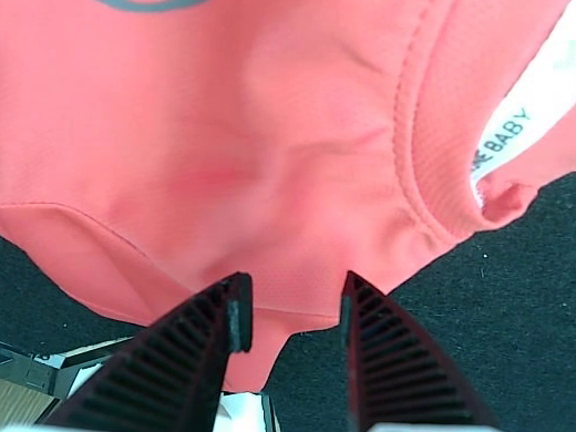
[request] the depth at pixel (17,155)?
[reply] 148 mm
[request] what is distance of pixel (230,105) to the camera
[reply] 127 mm
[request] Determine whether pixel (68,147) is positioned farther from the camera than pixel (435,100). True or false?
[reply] true
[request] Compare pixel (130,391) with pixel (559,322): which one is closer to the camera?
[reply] pixel (130,391)
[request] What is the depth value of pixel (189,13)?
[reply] 119 mm
